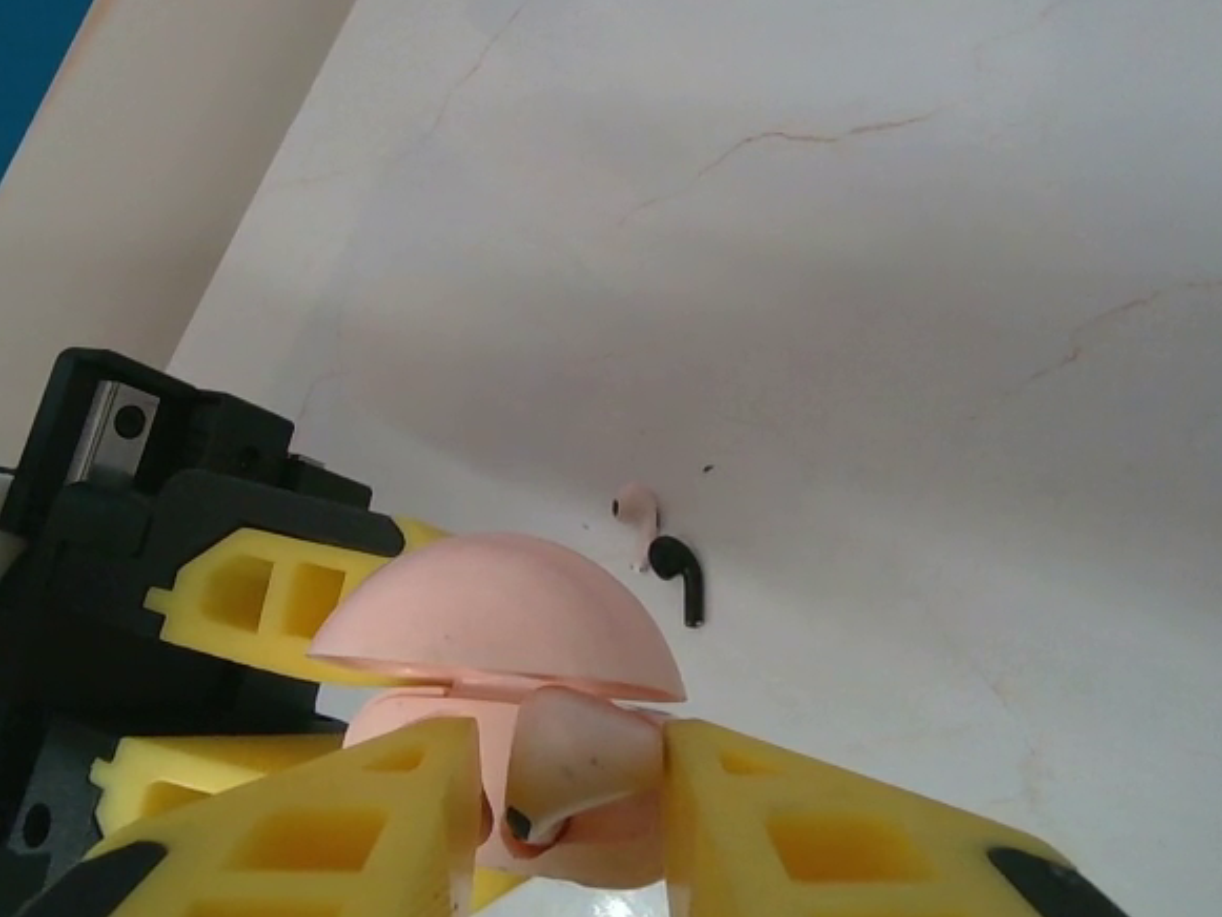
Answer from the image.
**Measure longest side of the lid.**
1.5 inches

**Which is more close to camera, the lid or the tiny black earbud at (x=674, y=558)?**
the lid

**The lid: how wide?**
0.7 inches

